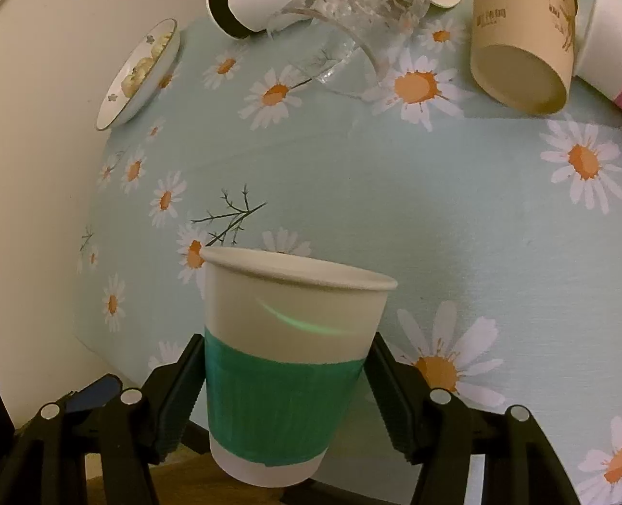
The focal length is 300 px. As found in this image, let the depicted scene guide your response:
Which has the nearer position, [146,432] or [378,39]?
[146,432]

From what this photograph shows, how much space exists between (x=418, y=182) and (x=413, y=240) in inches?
1.17

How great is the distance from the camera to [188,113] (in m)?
0.256

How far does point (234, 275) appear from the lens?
0.081 metres

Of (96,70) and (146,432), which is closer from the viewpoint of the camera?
(146,432)

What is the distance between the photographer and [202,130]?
0.773 ft

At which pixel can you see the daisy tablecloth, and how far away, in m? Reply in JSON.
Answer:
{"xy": [431, 215], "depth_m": 0.132}

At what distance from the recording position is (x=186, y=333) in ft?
0.641

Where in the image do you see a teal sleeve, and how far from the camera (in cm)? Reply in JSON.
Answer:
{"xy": [282, 374], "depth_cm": 8.1}

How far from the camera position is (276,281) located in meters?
0.077

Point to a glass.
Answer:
[360, 5]

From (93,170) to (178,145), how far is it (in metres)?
0.525

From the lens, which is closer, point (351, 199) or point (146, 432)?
point (146, 432)

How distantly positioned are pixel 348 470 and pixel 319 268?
0.353 feet

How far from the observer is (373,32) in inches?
5.48

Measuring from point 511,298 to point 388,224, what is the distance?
0.228 feet

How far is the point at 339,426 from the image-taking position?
131 mm

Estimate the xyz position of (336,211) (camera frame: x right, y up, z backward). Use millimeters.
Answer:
(13, 22, -157)

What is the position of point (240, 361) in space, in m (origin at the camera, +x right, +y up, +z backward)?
(-0.021, -0.032, -0.082)

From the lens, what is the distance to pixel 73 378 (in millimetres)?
496
